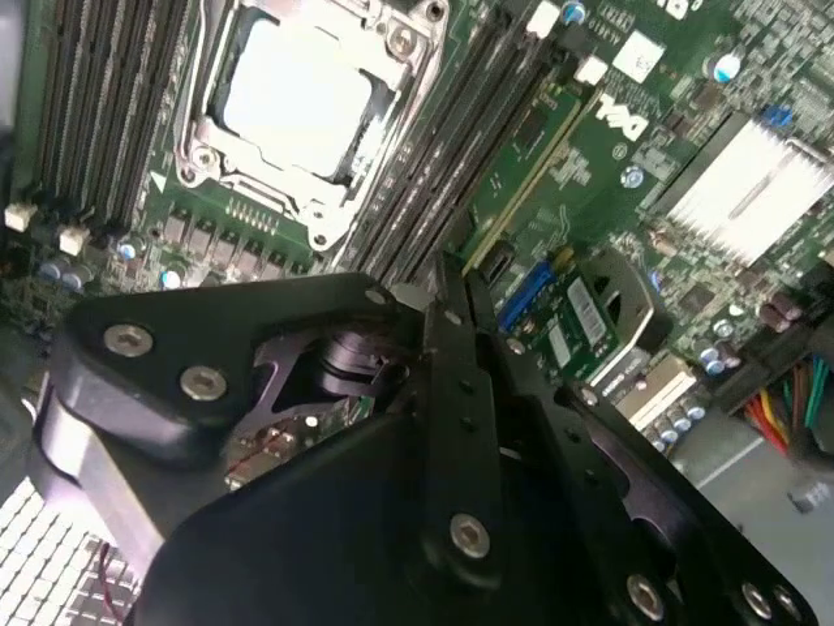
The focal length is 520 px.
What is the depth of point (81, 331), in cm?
7.0
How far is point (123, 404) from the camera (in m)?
0.067
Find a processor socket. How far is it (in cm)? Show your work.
Location: (310, 94)
Endpoints: (214, 42), (400, 135)
Size in the image = sqrt((400 - 214)**2 + (135 - 42)**2) = 208 px
Real size ~ 6.9 cm
Distance from the camera = focal length * real size / size in the image = 520 * 6.9 / 208 = 17.2 cm
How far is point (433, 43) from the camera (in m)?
0.170
